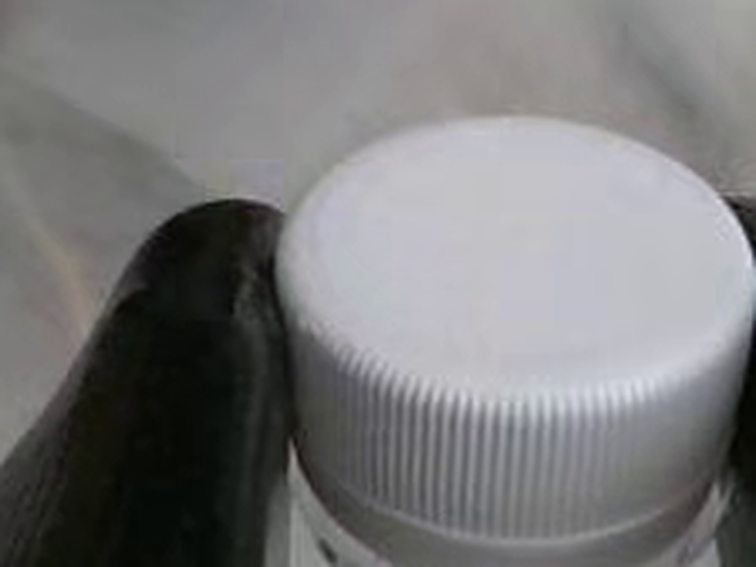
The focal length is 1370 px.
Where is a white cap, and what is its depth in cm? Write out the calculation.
Location: (521, 295)
Edge pixels: (295, 354), (744, 354)
Span in pixels = 744 − 295 = 449 px
Real span ≈ 2.5 cm
Distance = focal length × real span ÷ span in pixels = 1370 × 2.5 ÷ 449 = 7.6 cm
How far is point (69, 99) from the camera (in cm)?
67.6
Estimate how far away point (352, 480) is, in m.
0.080
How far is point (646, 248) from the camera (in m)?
0.083
